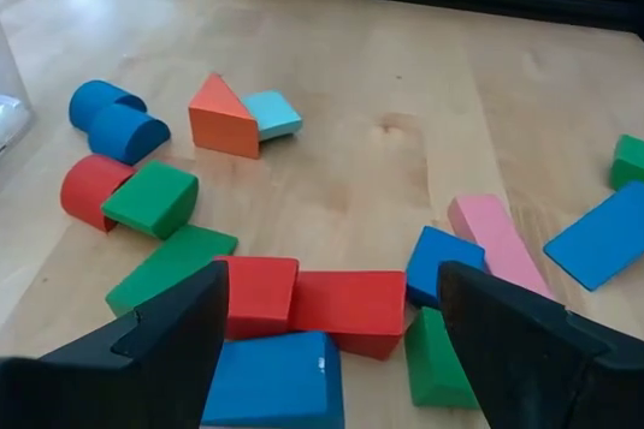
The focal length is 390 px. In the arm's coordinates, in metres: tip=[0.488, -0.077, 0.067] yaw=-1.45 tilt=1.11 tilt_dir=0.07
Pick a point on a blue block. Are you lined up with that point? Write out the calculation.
Blue block: pixel (271, 380)
Going straight down, the gripper lands at: (311, 350)
Gap right in the image ~ -0.013 m
Gap up in the image ~ -0.008 m
Image right, in the arm's axes = (cos(yaw), sin(yaw)) = (cos(-1.45), sin(-1.45)) = (0.121, -0.993)
Image up, in the arm's axes = (-sin(yaw), cos(yaw)) = (0.993, 0.121)
Move = gap right * image right + gap up * image up = -0.013 * (0.121, -0.993) + (-0.008) * (0.993, 0.121) = (-0.010, 0.012) m
Target = tip + move = (0.488, -0.077) + (-0.010, 0.012) = (0.478, -0.065) m
Distance to move = sqrt((-0.010)**2 + 0.012**2) = 0.016 m
Lined up (within 0.02 m)? 0.016 < 0.02, so yes
